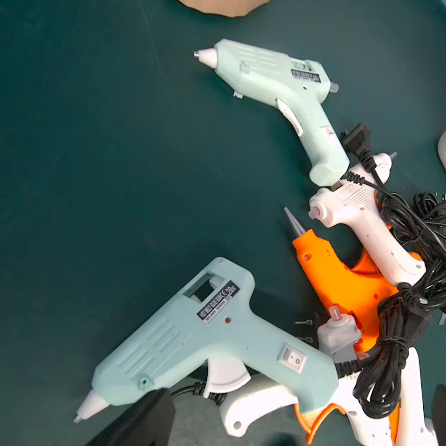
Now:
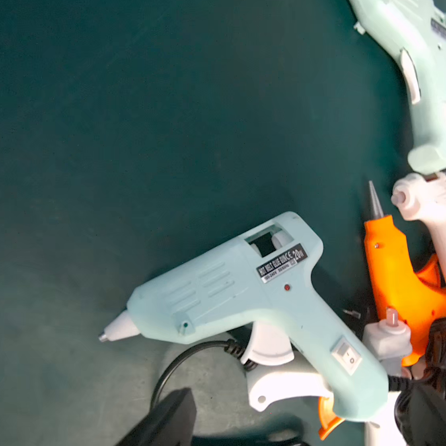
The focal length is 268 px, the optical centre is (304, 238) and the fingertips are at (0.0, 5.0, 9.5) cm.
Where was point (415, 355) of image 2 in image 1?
[370, 338]
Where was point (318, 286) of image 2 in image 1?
[261, 309]
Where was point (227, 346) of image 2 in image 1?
[193, 389]
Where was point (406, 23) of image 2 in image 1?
[270, 80]
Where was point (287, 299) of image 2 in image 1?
[230, 329]
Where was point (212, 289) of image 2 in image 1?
[161, 344]
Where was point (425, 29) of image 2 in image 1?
[288, 79]
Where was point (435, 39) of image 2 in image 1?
[300, 83]
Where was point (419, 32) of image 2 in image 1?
[283, 84]
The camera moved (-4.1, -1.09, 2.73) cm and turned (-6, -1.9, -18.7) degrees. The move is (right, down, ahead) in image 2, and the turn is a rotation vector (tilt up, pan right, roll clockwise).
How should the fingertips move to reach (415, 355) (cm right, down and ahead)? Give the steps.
Match in image 1: (370, 338)
Lens distortion: small
Corrected for the turn = (370, 338) rotated by (6, 1.9, 18.7) degrees = (347, 325)
Shift in x = 347 - 415 = -68 px
Pixels from centre = 347 - 304 = 43 px
Depth = (focal length * move right - pixels from centre * move ahead) / shift = (268 * (-4.1) - 43 * 2.73) / (-68) = (-1098.8 - 117.39) / (-68) = -1216.19 / (-68) = 17.9 cm
Right of the camera: about 7.4 cm
Down from the camera: about 7.2 cm
Offset = (right, down, depth) - fingertips = (7.4, 7.2, 17.9) - (0.0, 5.0, 9.5) = (7.4, 2.2, 8.4) cm
Between the fingers? no
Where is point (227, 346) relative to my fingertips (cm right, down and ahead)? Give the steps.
Match in image 1: (193, 389)
Lens distortion: small
Corrected for the turn = (193, 389) rotated by (6, 1.9, 18.7) degrees = (172, 314)
Shift in x = 172 - 227 = -55 px
Pixels from centre = 172 - 304 = -132 px
Depth = (focal length * move right - pixels from centre * move ahead) / shift = (268 * (-4.1) - (-132) * 2.73) / (-55) = (-1098.8 - (-360.36)) / (-55) = -738.44 / (-55) = 13.4 cm
Right of the camera: about -3.9 cm
Down from the camera: about 5.0 cm
Offset = (right, down, depth) - fingertips = (-3.9, 5.0, 13.4) - (0.0, 5.0, 9.5) = (-3.9, 0.0, 3.9) cm
Between the fingers? no
